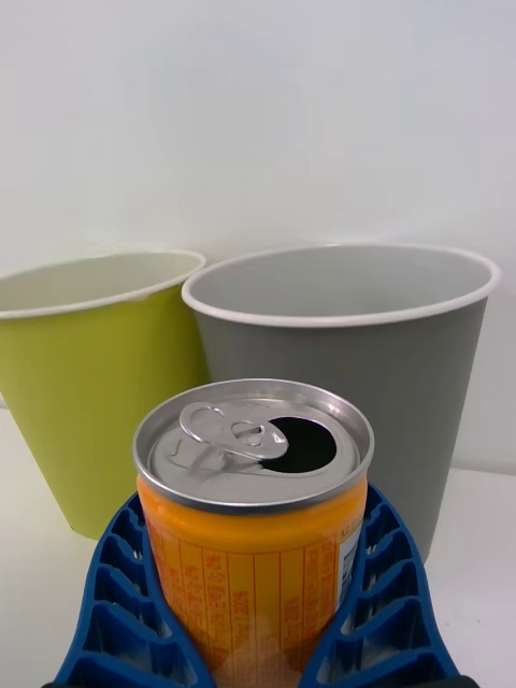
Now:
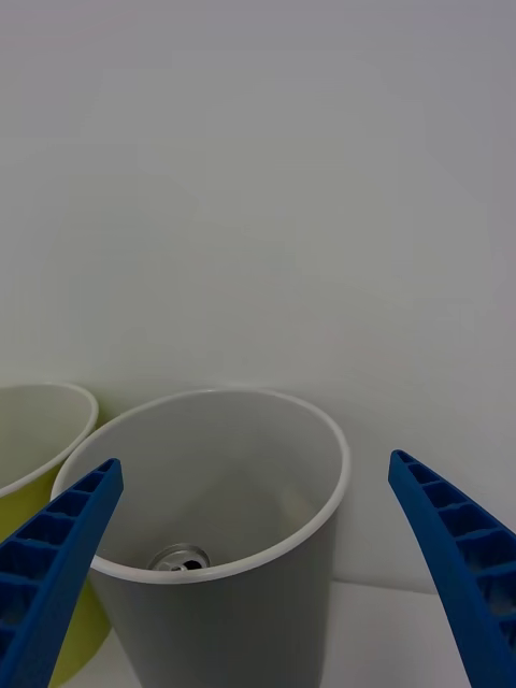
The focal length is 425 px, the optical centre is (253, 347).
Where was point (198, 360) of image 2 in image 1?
[306, 209]
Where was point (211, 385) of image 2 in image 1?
[317, 238]
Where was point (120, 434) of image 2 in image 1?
[231, 271]
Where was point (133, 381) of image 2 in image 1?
[235, 239]
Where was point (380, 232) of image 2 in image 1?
out of view
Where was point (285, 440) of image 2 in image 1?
[399, 286]
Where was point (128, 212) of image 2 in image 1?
[244, 43]
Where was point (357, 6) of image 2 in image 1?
out of view
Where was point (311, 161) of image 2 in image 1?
out of view
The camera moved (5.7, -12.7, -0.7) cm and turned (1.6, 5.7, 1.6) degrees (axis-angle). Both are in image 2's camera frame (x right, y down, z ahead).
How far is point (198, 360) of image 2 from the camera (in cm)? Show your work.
Match in image 1: (306, 209)
Lens distortion: small
Without the rotation = (306, 209) rotated by (-1.6, -5.7, -1.6) degrees = (260, 222)
Shift in y = 222 - 360 = -138 px
Pixels from centre = 222 - 347 = -125 px
Depth = (focal length * move down - pixels from centre * move ahead) / shift = (425 * (-12.7) - (-125) * (-0.7)) / (-138) = (-5397.5 - 87.5) / (-138) = -5485 / (-138) = 39.7 cm
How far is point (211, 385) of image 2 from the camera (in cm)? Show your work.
Match in image 1: (317, 238)
Lens distortion: small
Without the rotation = (317, 238) rotated by (-1.6, -5.7, -1.6) degrees = (271, 250)
Shift in y = 250 - 385 = -135 px
Pixels from centre = 250 - 347 = -97 px
Depth = (focal length * move down - pixels from centre * move ahead) / shift = (425 * (-12.7) - (-97) * (-0.7)) / (-135) = (-5397.5 - 67.9) / (-135) = -5465.4 / (-135) = 40.5 cm
